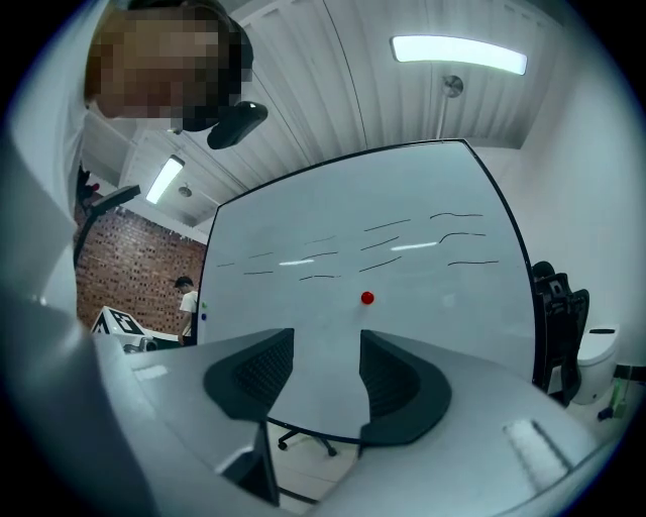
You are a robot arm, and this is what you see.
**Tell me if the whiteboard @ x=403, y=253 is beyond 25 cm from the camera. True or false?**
true

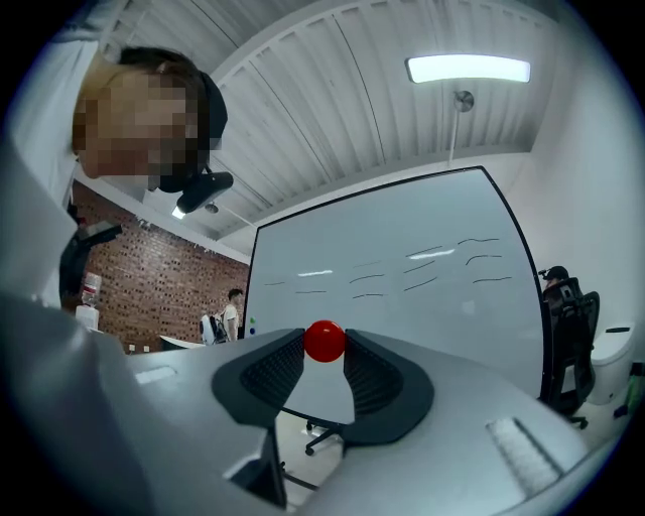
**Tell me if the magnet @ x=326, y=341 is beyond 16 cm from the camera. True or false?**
false

